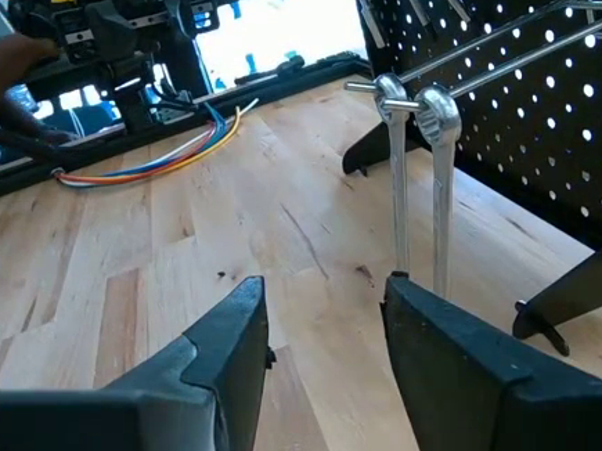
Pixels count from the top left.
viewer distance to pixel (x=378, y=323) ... 28.5 cm
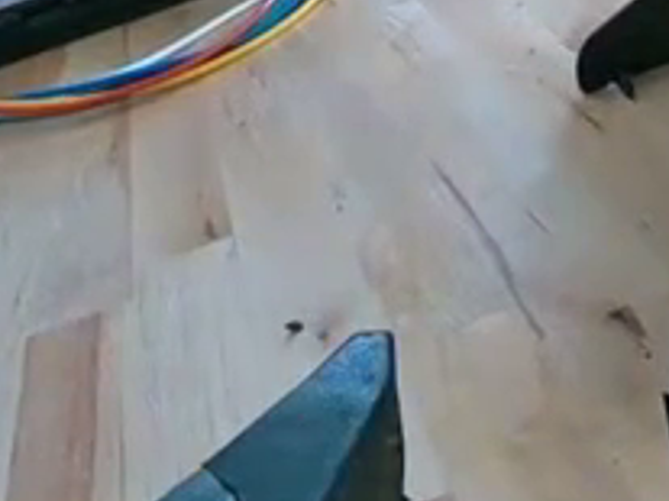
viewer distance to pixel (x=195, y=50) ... 63.4 cm
